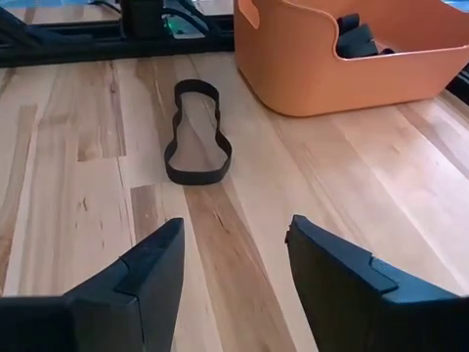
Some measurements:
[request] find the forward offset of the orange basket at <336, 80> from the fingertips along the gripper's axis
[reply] 0.223 m.
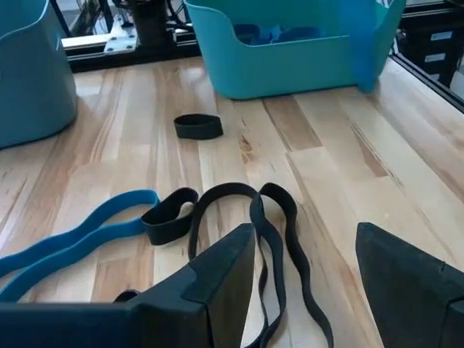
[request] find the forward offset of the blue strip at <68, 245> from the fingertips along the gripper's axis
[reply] 0.129 m.
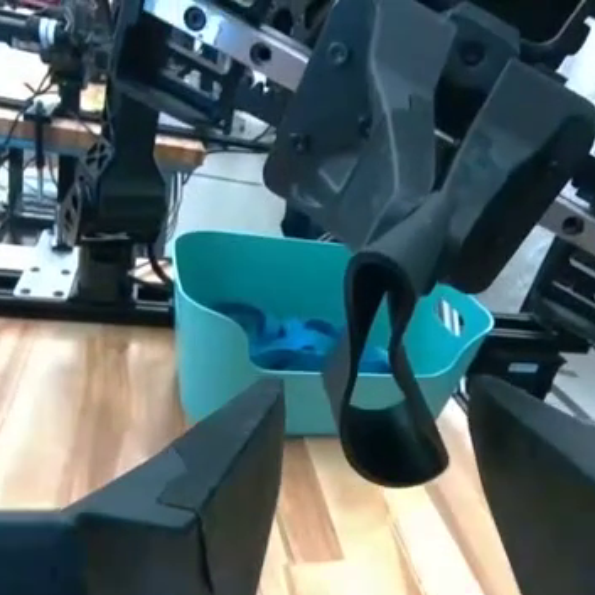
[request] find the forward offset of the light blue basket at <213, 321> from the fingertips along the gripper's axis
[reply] 0.270 m.
